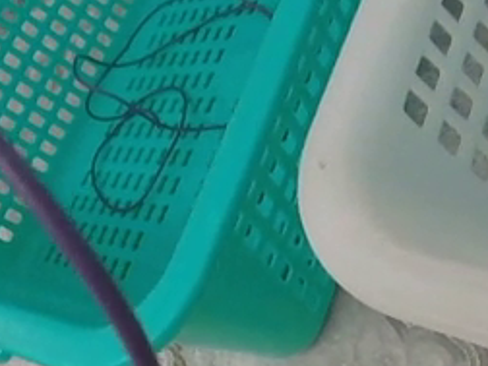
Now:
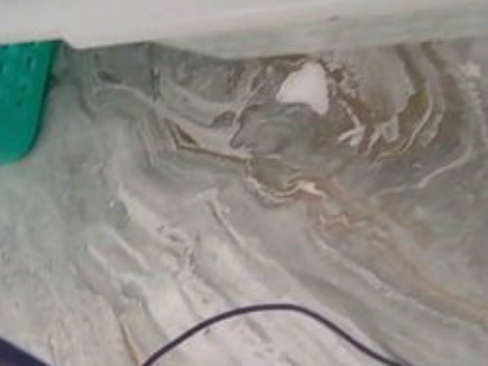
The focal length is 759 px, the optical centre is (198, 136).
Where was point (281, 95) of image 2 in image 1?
out of view
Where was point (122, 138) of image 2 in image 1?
out of view
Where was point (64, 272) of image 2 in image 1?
out of view
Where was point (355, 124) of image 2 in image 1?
out of view
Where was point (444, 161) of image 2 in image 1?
out of view
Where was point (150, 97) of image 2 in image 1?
hidden
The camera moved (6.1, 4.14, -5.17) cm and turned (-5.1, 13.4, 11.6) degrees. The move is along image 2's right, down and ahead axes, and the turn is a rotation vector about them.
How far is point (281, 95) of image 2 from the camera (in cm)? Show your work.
In image 1: out of view, so can't triangulate
Depth ~ 27.3 cm
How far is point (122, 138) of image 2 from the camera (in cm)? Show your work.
In image 1: out of view, so can't triangulate
Depth ~ 30.7 cm
